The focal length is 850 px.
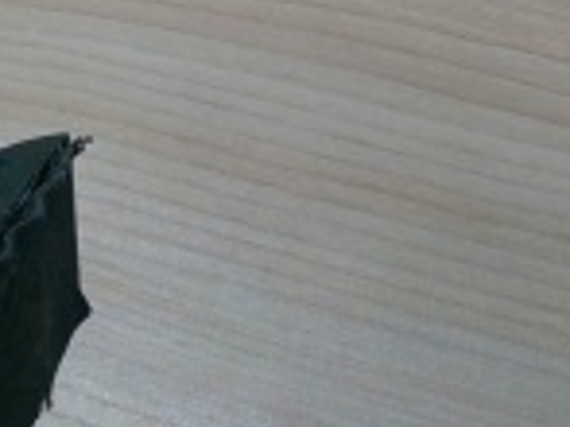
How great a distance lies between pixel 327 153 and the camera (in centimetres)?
18.5

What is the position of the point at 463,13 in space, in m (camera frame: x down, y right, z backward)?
(-0.049, 0.044, -0.206)

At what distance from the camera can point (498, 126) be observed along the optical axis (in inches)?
7.38

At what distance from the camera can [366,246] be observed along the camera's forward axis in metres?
0.17

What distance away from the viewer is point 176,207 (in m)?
0.18

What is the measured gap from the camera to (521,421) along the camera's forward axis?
0.15 metres

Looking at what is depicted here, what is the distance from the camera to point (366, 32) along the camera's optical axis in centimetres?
20.3

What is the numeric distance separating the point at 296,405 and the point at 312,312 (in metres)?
0.02

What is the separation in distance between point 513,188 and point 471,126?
0.02 meters

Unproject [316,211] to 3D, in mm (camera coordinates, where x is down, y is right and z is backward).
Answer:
(-1, 6, -178)

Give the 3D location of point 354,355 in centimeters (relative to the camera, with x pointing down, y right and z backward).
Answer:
(2.6, 1.3, -16.2)

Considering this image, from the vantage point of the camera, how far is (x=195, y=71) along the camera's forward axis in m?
0.20

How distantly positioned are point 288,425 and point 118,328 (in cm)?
3.8

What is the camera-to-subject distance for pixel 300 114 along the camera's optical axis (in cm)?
19.1

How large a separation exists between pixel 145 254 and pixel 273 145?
0.122 ft

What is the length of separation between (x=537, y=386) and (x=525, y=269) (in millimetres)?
24

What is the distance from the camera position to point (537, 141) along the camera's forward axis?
7.28 inches
